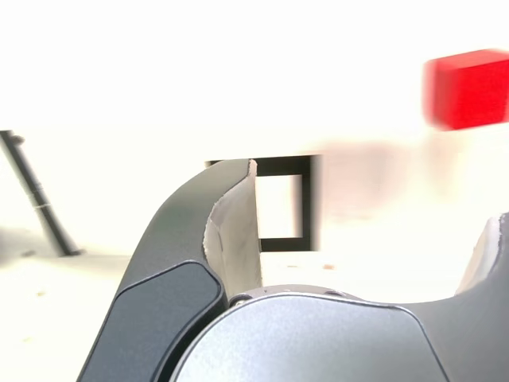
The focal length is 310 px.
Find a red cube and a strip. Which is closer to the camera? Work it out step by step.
Red cube: pixel (470, 87), depth ≈ 18.9 cm
Strip: pixel (35, 195), depth ≈ 31.1 cm
Depths: 18.9 < 31.1
Answer: red cube
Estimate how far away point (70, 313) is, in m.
0.41
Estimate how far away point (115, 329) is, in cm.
6.2
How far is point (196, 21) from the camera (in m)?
0.22
